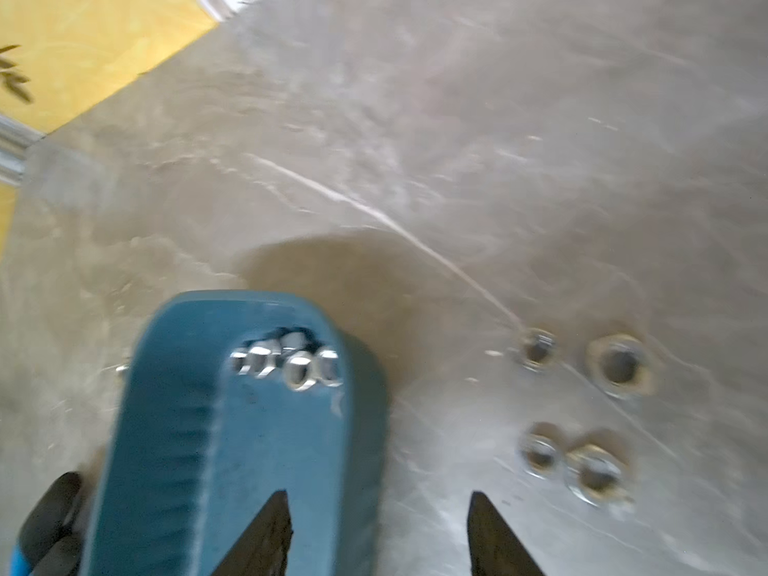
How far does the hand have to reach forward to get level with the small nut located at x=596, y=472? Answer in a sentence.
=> The remaining forward travel before the fingers are even with the small nut located at x=596, y=472 is 0.046 meters.
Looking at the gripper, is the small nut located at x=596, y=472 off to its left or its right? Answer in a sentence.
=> Aligning the TCP with the small nut located at x=596, y=472 requires a shift to the right.
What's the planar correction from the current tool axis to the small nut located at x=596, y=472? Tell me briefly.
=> Move the gripper 0.100 meters right and 0.040 meters down.
